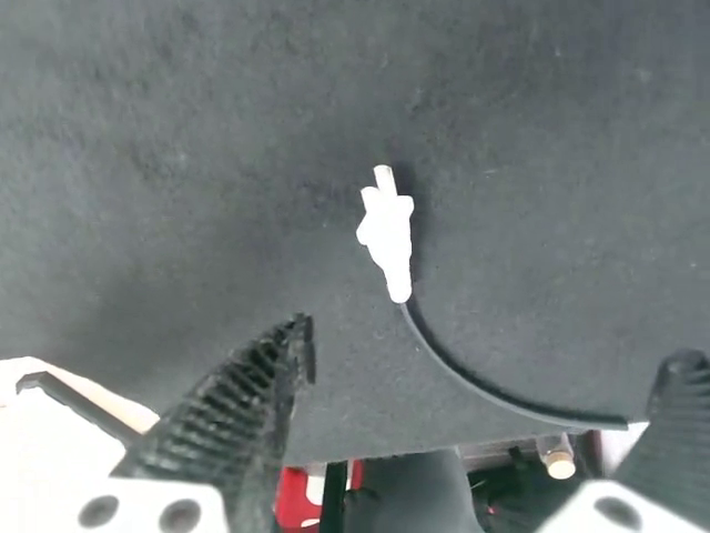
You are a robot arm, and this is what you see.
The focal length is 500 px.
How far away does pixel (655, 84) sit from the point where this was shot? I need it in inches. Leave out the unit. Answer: 5.9
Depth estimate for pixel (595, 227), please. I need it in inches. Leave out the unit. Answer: 6.9
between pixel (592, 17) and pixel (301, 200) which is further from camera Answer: pixel (301, 200)
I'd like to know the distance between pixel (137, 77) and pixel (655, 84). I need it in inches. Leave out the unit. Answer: 6.4
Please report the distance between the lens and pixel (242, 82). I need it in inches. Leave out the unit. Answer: 6.4
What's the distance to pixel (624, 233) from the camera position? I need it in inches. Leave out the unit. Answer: 6.9
